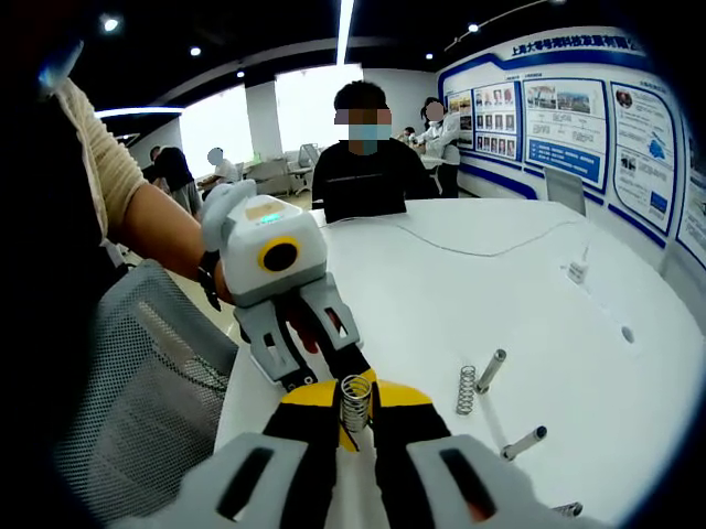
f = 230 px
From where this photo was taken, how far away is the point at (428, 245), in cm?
45.5
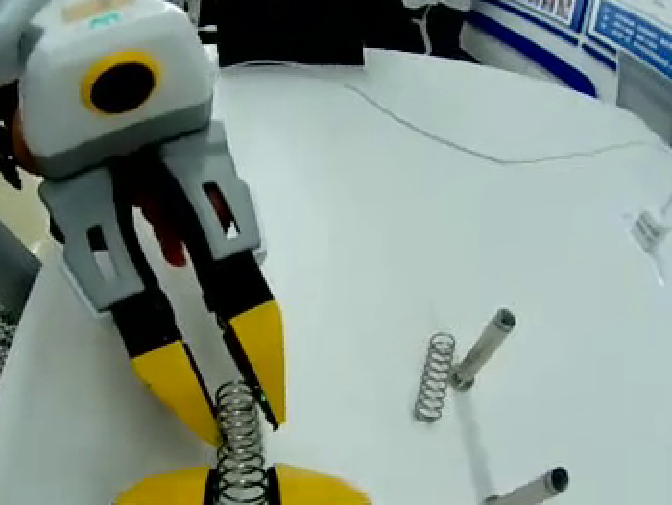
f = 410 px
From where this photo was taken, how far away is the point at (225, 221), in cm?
15.9
